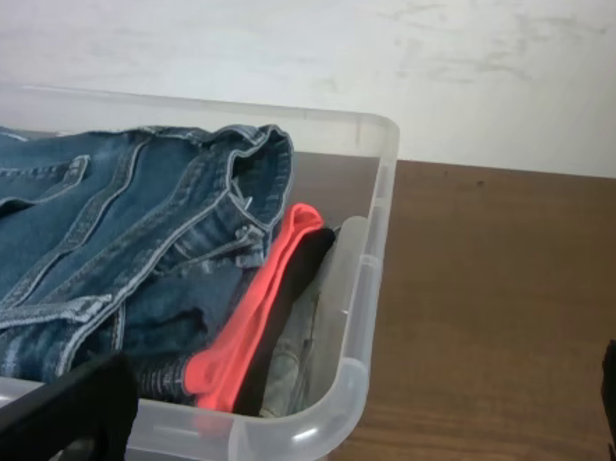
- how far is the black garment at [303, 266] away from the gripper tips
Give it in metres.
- Close to 0.199 m.
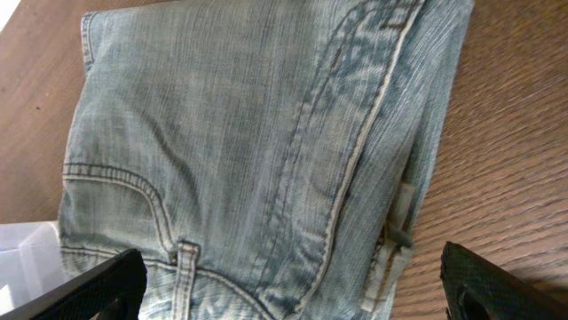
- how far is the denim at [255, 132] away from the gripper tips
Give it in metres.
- Close to 0.074 m.
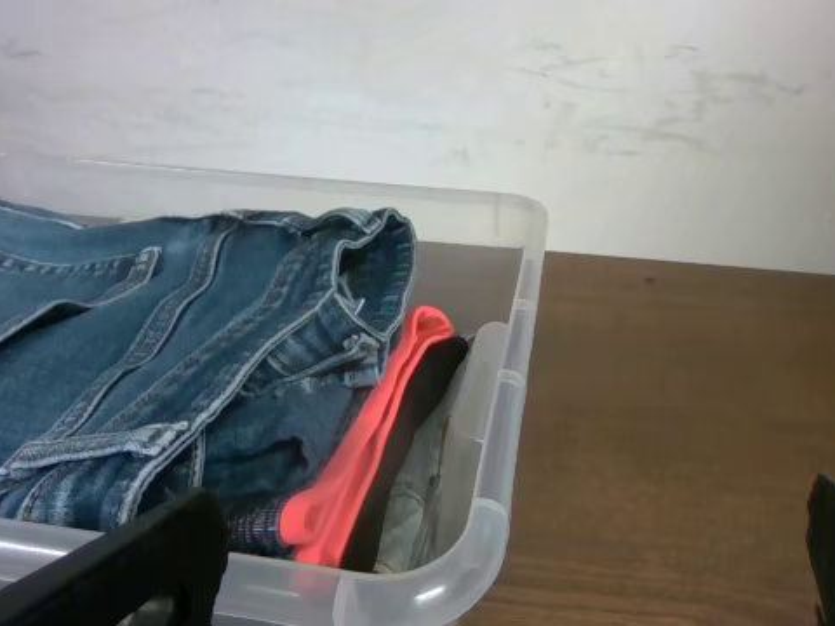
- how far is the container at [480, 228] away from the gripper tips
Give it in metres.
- Close to 0.276 m.
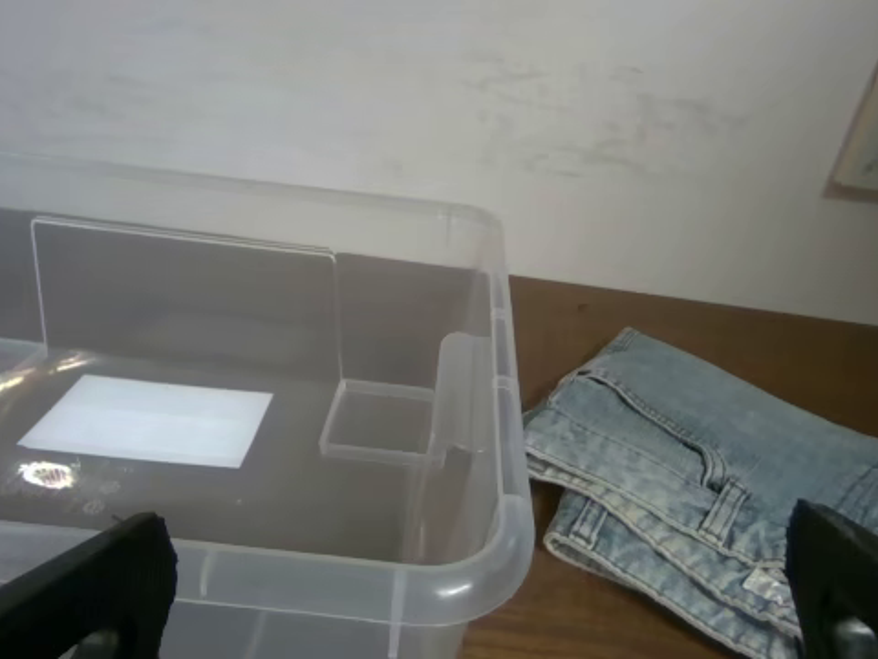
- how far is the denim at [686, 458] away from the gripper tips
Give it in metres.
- Close to 0.291 m.
